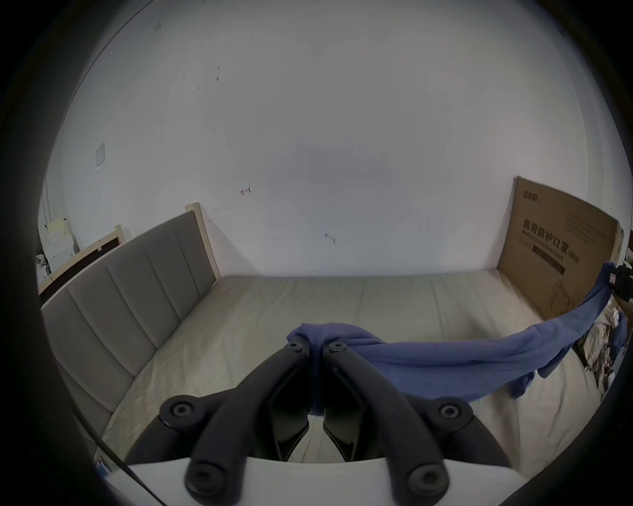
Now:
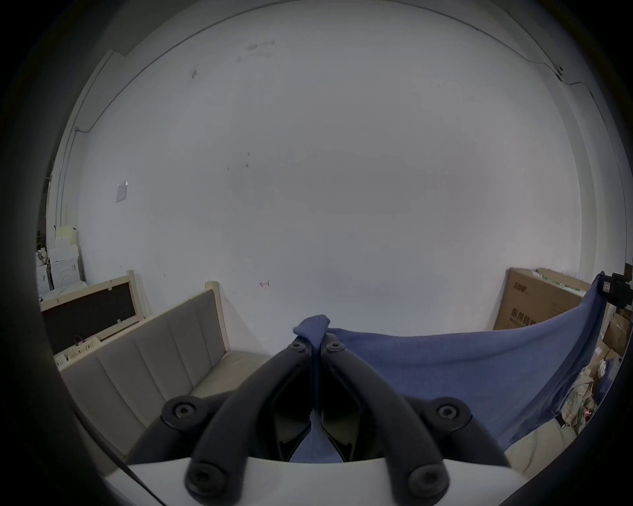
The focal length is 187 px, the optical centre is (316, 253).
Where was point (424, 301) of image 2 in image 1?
[427, 195]
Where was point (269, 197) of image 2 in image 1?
[242, 99]
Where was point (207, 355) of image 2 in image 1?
[194, 284]
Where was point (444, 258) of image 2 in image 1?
[445, 147]
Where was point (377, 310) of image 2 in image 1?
[375, 205]
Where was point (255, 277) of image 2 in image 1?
[235, 186]
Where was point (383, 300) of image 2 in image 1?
[380, 192]
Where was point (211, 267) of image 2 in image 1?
[191, 189]
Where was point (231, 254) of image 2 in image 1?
[208, 167]
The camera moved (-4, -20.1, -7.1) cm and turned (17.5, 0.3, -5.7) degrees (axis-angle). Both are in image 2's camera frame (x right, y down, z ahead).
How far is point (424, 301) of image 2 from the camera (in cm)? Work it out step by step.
Same point in image 1: (427, 195)
Lens distortion: too large to triangulate
Depth by eye: about 73.2 cm
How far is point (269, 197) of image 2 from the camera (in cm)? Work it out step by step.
Same point in image 1: (242, 99)
Lens distortion: too large to triangulate
Depth by eye: about 76.5 cm
